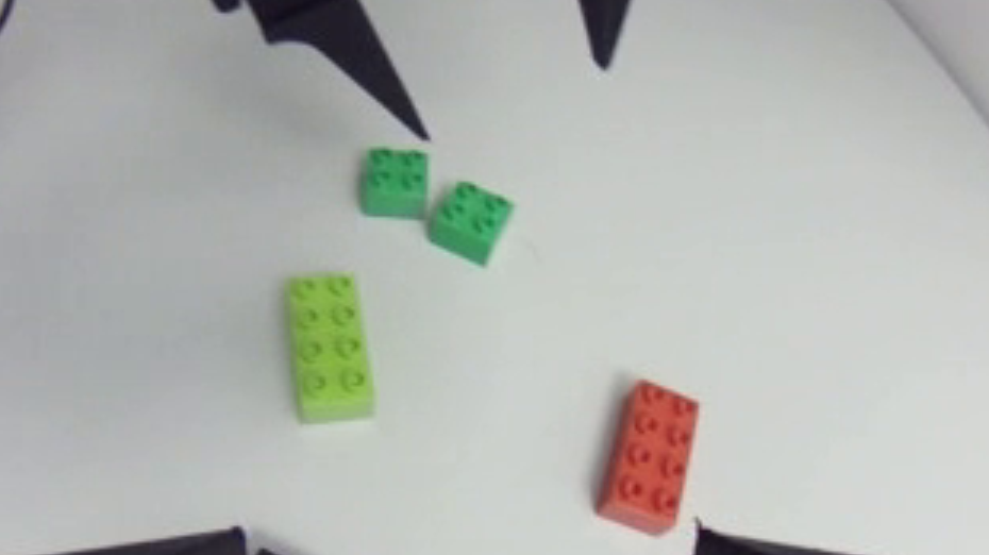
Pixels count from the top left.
Determine the physical width of the red brick at (652, 451). Reply in plain English. The width across the red brick at (652, 451) works out to 3.7 centimeters.
What's the 3D distance the red brick at (652, 451) to the green bricks at (397, 180)? Reply in plain English. Measured point to point, the red brick at (652, 451) and the green bricks at (397, 180) are 18.2 centimeters apart.
The red brick at (652, 451) and the green bricks at (397, 180): which one is nearer to the camera? Reply in plain English. In the depth comparison of the red brick at (652, 451) and the green bricks at (397, 180), the closer one is the red brick.
